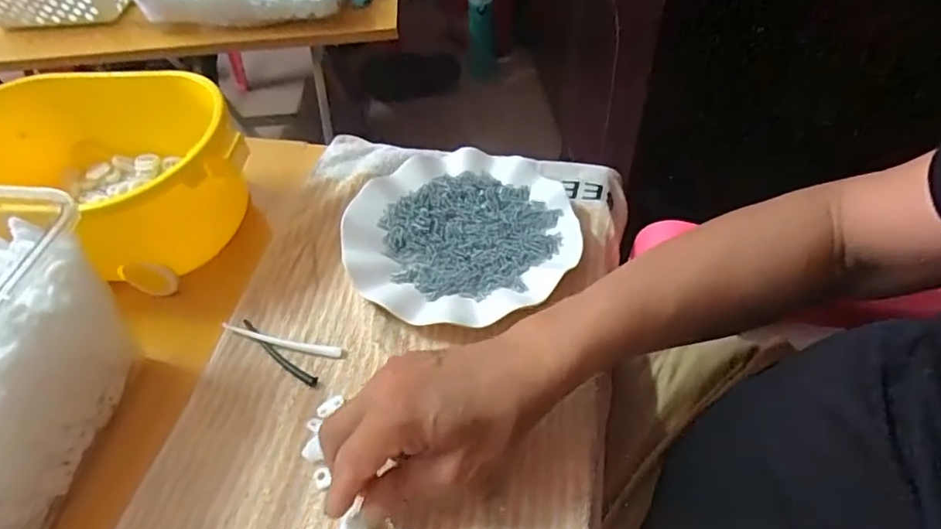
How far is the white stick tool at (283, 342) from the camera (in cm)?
40.8
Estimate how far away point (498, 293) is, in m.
0.44
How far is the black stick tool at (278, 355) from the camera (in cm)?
40.4
